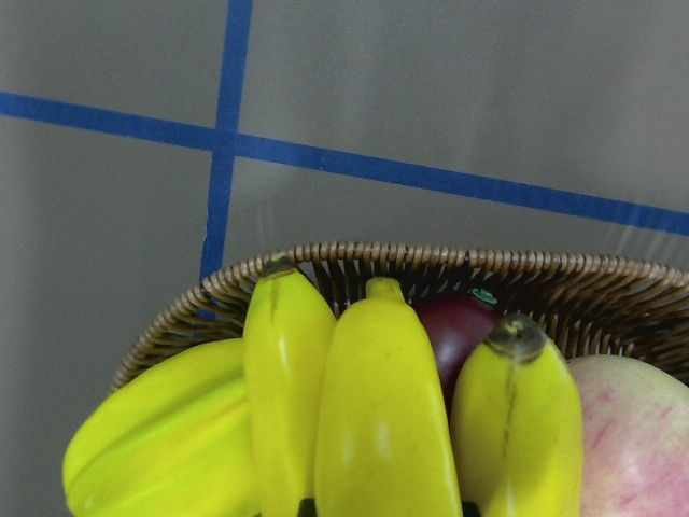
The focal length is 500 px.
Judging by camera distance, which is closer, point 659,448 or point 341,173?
point 659,448

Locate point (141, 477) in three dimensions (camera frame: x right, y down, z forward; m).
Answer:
(-0.067, 0.073, 0.164)

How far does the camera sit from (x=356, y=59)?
0.207m

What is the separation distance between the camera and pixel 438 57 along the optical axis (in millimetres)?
206

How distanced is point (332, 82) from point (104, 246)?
0.129 m

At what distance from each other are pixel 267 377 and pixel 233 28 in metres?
0.145

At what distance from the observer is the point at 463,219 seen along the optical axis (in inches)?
8.79

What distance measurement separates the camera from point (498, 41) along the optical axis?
20.4 cm

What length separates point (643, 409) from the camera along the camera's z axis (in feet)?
0.560

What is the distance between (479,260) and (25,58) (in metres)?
0.207

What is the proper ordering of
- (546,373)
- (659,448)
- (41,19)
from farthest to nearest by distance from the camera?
1. (41,19)
2. (659,448)
3. (546,373)

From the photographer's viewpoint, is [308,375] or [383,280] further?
[383,280]

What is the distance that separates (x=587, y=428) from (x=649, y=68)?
147 mm

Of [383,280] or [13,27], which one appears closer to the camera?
[383,280]

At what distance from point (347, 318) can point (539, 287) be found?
9.6 centimetres

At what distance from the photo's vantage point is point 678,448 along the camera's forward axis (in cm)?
16.4

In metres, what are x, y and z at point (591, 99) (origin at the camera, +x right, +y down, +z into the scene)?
(0.104, -0.066, 0.208)

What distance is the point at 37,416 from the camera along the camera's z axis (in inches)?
10.12

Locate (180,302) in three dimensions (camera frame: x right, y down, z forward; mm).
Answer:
(-65, 18, 197)

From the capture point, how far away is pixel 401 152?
21.6 cm

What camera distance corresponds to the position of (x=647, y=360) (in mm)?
227

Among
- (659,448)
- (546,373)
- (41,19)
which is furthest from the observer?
(41,19)

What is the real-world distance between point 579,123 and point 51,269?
0.249 m
